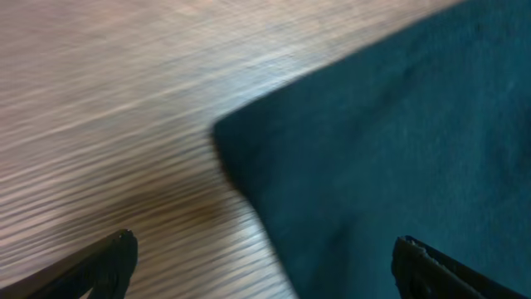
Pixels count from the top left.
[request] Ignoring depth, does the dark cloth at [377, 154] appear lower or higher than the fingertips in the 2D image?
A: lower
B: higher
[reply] B
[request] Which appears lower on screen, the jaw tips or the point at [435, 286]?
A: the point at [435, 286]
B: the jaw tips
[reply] A
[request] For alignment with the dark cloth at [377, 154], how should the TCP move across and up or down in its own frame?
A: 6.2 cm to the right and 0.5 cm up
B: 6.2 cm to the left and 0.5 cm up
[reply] A
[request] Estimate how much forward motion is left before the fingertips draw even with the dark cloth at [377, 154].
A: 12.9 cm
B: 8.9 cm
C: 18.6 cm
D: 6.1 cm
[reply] D
